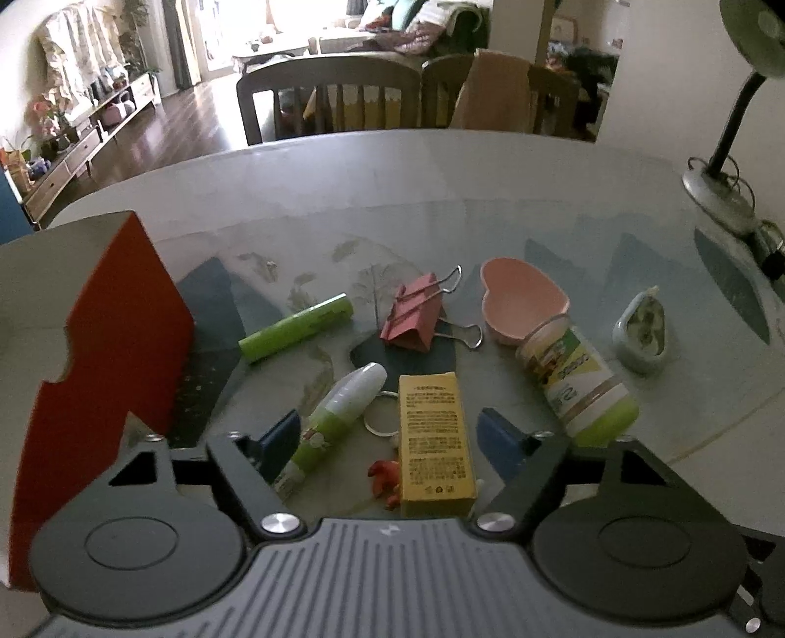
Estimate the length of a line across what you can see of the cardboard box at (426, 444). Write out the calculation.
Real span ≈ 3.0 cm
Endpoints: (400, 445), (468, 444)
Apparent span = √((468 - 400)² + (445 - 444)²) = 68 px
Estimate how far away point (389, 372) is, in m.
0.237
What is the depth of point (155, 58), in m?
2.703
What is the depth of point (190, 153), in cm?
210.2
